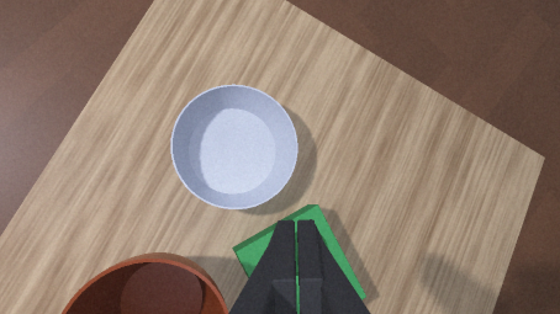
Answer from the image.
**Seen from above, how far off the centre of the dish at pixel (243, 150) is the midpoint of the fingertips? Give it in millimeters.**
61 millimetres

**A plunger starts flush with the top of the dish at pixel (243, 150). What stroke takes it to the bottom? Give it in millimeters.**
28 millimetres

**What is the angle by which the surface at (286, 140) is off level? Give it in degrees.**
69°

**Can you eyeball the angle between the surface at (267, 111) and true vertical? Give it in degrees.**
22°

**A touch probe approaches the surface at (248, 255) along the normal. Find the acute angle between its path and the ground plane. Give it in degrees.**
89°

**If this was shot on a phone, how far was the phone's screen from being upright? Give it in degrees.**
77°

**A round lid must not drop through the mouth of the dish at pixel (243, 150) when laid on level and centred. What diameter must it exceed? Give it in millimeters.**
94 millimetres

